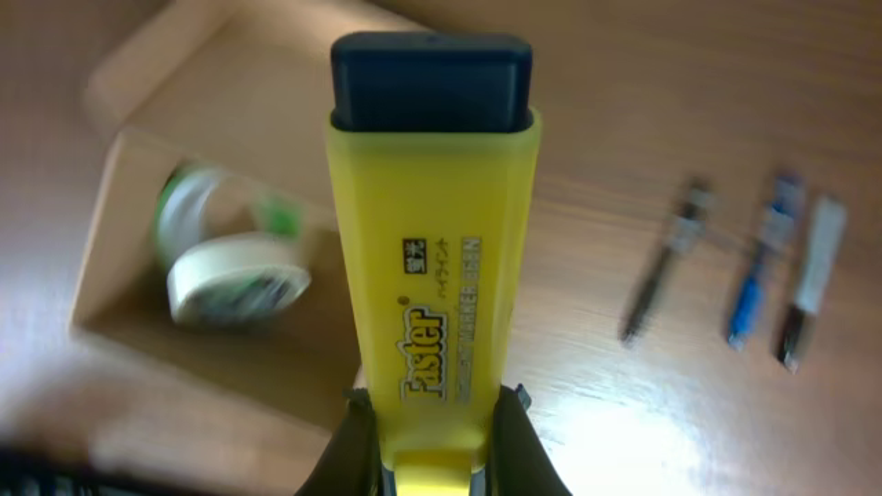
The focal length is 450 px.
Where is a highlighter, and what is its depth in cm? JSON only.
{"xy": [433, 139], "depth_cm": 5.4}
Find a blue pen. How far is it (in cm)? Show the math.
Position in the image: (782, 211)
Opposite edges: (738, 349), (793, 176)
Span in the image = √((793 − 738)² + (349 − 176)²) = 182 px
Physical span ≈ 14.5 cm
Depth = focal length × physical span / span in the image = 450 × 14.5 / 182 = 35.9 cm
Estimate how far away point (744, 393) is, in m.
0.37
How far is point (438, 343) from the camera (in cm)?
7.3
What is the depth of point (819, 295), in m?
0.36
